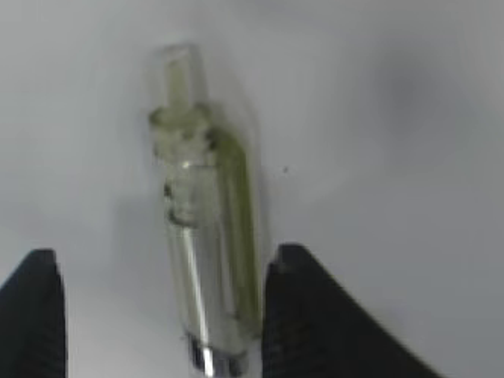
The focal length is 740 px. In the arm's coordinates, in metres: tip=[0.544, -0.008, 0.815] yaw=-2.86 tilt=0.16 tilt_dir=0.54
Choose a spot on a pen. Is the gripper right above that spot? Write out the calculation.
Pen: at (210, 324)
Where the gripper would land: (169, 225)
Gap right in the picture ≈ 0.008 m
Gap up in the picture ≈ -0.020 m
Picture right, in the arm's axes = (cos(yaw), sin(yaw)) = (cos(-2.86), sin(-2.86)) = (-0.961, -0.278)
Picture up, in the arm's axes = (-sin(yaw), cos(yaw)) = (0.278, -0.961)
Move = gap right · picture right + gap up · picture up = 0.008 · (-0.961, -0.278) + (-0.020) · (0.278, -0.961) = (-0.013, 0.017) m
Goal = tip + move = (0.544, -0.008) + (-0.013, 0.017) = (0.531, 0.009) m
Length of the move = √((-0.013)² + 0.017²) = 0.021 m
Lined up (within 0.02 m)? 0.021 ≥ 0.02, so no
